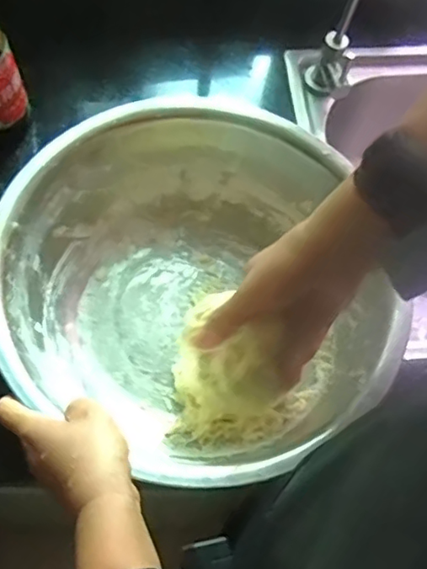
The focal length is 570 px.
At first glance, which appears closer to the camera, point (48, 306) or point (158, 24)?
point (48, 306)

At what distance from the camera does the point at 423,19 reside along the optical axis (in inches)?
31.97

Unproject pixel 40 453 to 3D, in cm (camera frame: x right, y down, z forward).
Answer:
(-11.6, 11.3, 36.6)

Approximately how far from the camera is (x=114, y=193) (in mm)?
572

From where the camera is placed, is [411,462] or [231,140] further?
[231,140]

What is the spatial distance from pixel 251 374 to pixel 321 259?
0.107 meters

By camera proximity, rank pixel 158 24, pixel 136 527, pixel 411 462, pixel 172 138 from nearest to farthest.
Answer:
1. pixel 411 462
2. pixel 136 527
3. pixel 172 138
4. pixel 158 24

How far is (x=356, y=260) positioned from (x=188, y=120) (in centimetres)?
25.3

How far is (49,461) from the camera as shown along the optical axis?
1.185 ft

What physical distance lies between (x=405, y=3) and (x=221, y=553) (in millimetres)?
726

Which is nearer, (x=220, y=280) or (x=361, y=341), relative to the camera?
(x=361, y=341)

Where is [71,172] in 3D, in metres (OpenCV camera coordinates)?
(-0.129, -0.099, 0.523)

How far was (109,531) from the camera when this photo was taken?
0.324 meters

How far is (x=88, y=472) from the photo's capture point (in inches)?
13.57

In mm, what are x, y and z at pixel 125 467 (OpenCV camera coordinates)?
(-58, 120, 361)

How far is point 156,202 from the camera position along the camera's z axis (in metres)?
0.598

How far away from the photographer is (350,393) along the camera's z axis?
453 millimetres

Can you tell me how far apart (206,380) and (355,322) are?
0.153 m

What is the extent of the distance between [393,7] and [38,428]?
708 millimetres

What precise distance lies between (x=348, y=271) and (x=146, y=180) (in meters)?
0.268

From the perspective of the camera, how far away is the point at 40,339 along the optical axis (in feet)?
1.614

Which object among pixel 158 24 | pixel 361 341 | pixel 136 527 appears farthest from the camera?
pixel 158 24

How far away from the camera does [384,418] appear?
0.292 metres
